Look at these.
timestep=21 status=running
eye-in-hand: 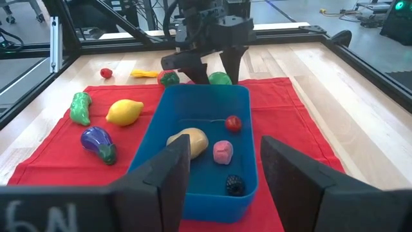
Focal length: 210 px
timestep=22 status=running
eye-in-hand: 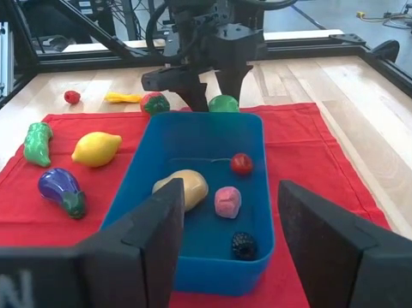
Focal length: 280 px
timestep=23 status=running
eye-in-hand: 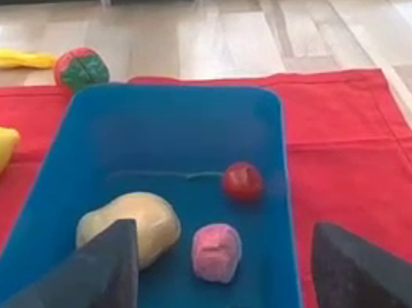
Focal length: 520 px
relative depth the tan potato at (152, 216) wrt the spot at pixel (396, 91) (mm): -160
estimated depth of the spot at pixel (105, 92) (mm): 324
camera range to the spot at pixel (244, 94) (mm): 319
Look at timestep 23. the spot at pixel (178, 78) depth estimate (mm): 460
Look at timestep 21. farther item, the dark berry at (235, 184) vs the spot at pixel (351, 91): spot at pixel (351, 91)
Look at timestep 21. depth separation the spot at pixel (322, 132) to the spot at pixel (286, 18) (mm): 3056
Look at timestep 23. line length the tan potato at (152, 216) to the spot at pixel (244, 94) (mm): 98
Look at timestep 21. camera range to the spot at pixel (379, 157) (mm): 283
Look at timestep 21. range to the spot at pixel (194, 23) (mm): 324
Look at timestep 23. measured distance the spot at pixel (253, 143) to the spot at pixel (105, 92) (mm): 100
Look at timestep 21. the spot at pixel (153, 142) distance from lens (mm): 258
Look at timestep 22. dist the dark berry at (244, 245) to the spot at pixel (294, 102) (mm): 297
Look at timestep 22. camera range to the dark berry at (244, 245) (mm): 243
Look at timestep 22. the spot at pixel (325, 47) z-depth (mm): 600
